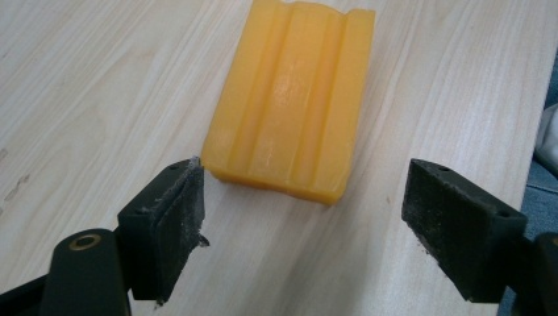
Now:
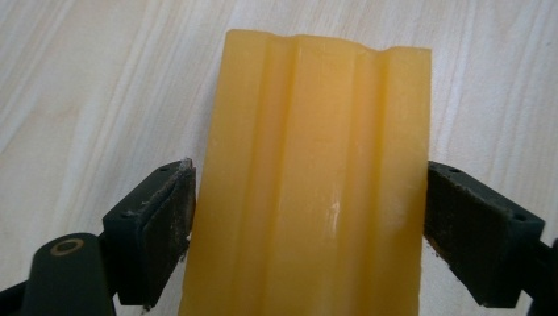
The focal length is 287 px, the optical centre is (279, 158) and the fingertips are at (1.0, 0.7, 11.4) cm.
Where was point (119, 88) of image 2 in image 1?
[181, 43]
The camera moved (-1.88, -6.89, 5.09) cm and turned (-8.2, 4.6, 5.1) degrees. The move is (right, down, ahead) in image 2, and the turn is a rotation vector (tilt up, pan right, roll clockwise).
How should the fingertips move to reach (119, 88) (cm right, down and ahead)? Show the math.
Same point in image 1: (181, 43)
Lens distortion: small
With the camera's turn undone = (181, 43) rotated by (8.2, -4.6, -5.1) degrees = (133, -1)
Shift in y = -1 − 88 = -89 px
Pixels from centre = -1 − 158 = -159 px
Depth = (focal length × move down − pixels from centre × move ahead) ÷ shift = (287 × (-6.89) − (-159) × 5.09) ÷ (-89) = (-1977.43 − (-809.31)) ÷ (-89) = -1168.12 ÷ (-89) = 13.1 cm
Right of the camera = (x − centre x) × depth ÷ focal length = (119 − 279) × 13.1 ÷ 287 = -7.3 cm
Down from the camera = (y − centre y) × depth ÷ focal length = (88 − 158) × 13.1 ÷ 287 = -3.2 cm
From the fingertips = (right, down, depth) − fingertips = (-7.3, -3.2, 13.1) − (1.0, 0.7, 11.4) = (-8.3, -3.9, 1.7) cm
Between the fingers? no
